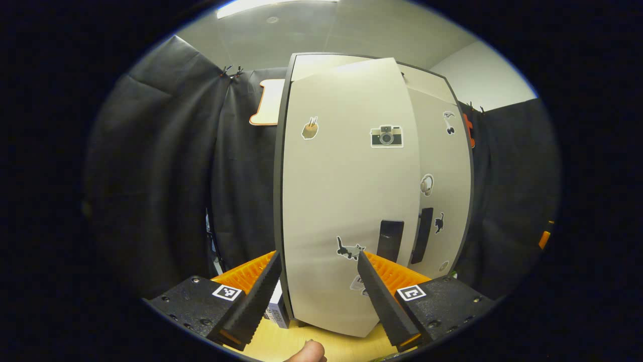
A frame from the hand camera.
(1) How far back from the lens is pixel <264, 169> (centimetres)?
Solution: Its depth is about 67.5 cm.
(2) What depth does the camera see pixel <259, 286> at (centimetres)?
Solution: Approximately 8.0 cm.
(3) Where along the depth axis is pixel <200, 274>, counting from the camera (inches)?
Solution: The depth is 17.7 in.
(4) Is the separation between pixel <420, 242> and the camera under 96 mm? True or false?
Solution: false
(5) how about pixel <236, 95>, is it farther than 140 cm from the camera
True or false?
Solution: false
